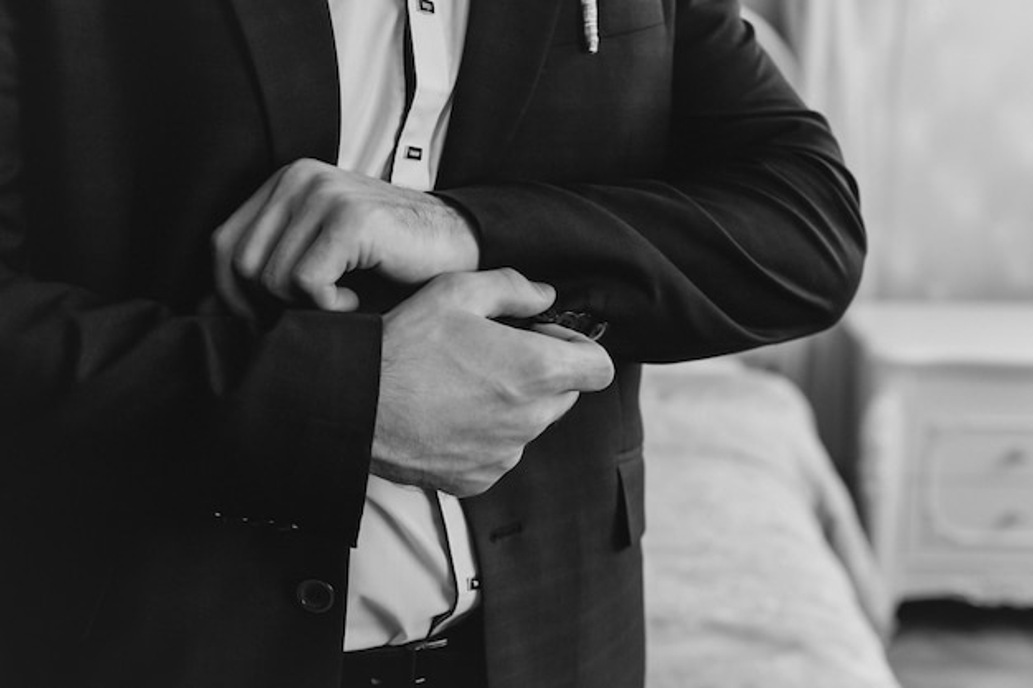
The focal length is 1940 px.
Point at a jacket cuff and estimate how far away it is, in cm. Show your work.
Pixel: (306, 423)
Opposite edges: (284, 525), (329, 314)
Size in pixels = sqrt((329 - 284)**2 + (525 - 314)**2) = 216 px
Real size ~ 11.8 cm
Depth = focal length * real size / size in pixels = 1940 * 11.8 / 216 = 106.0 cm
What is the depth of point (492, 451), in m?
1.101
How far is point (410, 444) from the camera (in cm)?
108.1
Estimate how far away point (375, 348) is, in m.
1.062
